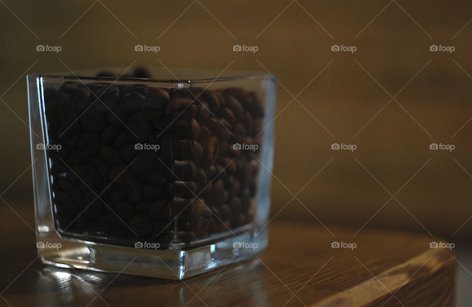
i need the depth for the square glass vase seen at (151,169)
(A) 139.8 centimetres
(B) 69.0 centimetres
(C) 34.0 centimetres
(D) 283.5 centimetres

C

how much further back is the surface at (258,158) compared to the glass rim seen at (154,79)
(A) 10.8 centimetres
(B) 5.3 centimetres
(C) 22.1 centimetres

B

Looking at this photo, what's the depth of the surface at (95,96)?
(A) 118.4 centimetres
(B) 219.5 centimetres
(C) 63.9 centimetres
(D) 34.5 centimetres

D

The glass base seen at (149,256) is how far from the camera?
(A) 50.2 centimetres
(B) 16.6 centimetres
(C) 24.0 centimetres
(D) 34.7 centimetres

D

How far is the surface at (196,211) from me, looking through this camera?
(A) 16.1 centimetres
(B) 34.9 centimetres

B

